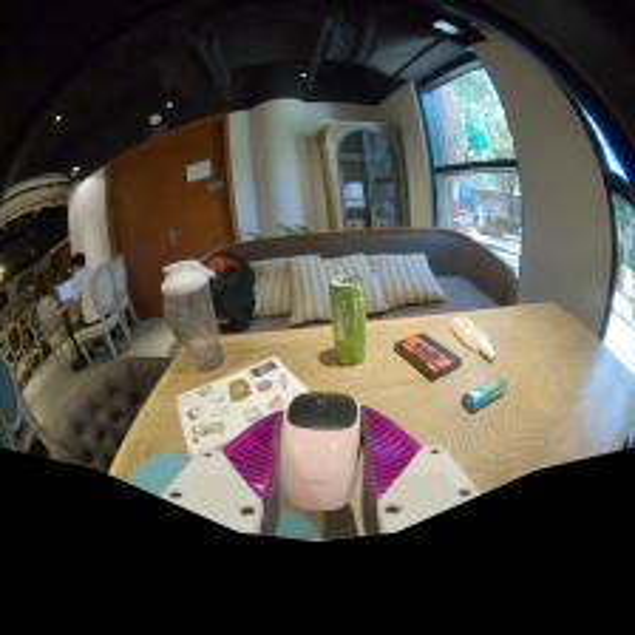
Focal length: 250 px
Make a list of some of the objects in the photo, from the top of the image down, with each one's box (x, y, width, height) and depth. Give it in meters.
- glass door cabinet: [320, 122, 91, 108]; 2.140 m
- striped pillow: [369, 252, 79, 57]; 1.193 m
- black backpack: [207, 252, 48, 80]; 1.229 m
- striped pillow: [289, 255, 102, 71]; 1.211 m
- white chair: [111, 255, 28, 68]; 2.231 m
- striped pillow: [249, 258, 46, 60]; 1.264 m
- green soda can: [329, 275, 37, 91]; 0.386 m
- white glue bottle: [451, 318, 45, 42]; 0.452 m
- black red cassette tape: [394, 335, 68, 45]; 0.424 m
- white sticker sheet: [176, 357, 133, 99]; 0.350 m
- blue green battery: [462, 377, 45, 37]; 0.297 m

